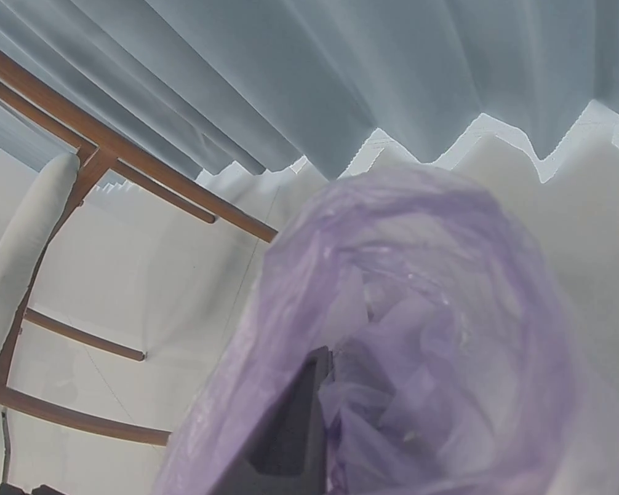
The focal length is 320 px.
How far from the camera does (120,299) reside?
1.04 meters

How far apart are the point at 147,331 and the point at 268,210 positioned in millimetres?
515

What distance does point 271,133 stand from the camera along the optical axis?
642 millimetres

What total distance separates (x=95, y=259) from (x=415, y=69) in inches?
59.28

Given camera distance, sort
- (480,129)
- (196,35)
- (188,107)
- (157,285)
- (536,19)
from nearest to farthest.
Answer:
(536,19) < (196,35) < (480,129) < (188,107) < (157,285)

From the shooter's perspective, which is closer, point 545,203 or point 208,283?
point 545,203

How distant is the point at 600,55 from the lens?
0.802ft

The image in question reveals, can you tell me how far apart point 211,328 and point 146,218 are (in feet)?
2.10

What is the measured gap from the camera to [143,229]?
1116 millimetres

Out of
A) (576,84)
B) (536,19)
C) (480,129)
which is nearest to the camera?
(536,19)

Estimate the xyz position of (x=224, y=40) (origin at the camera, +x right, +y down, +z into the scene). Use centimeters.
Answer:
(-12.2, -27.3, 36.6)

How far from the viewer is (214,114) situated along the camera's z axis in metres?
0.57

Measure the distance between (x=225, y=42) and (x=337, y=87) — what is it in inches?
8.17

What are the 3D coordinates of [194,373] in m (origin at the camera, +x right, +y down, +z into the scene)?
(-0.265, 0.294, 0.710)

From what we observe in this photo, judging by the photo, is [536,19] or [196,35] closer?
[536,19]

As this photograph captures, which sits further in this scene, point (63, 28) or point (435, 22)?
point (63, 28)

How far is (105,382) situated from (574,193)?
128.3 cm

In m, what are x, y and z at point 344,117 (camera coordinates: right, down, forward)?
(0.062, -0.234, 0.539)

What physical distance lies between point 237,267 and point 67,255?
1570 millimetres

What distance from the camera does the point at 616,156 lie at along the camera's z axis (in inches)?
12.14

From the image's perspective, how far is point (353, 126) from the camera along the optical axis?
0.56m

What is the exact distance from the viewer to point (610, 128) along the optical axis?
1.039 ft

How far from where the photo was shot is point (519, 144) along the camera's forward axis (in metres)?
0.41
